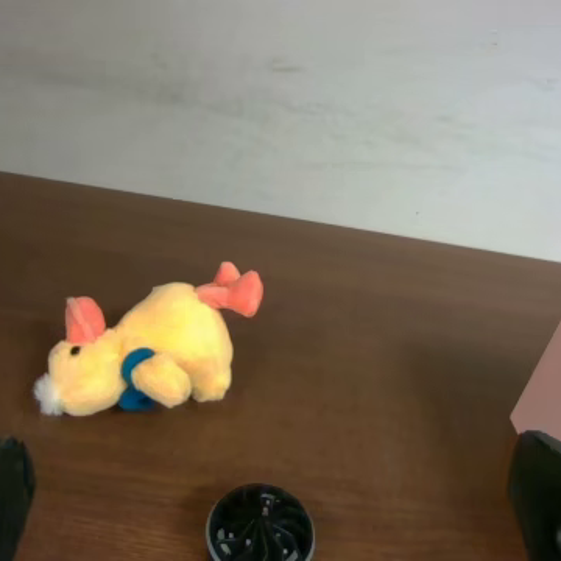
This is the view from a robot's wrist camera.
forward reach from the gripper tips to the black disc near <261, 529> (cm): 9.1
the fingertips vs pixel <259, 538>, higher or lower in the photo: higher
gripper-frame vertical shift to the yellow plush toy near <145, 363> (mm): 103 down
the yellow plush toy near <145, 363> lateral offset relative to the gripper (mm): 76 left
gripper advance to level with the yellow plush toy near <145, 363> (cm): 17.6
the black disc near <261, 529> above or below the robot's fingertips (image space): below
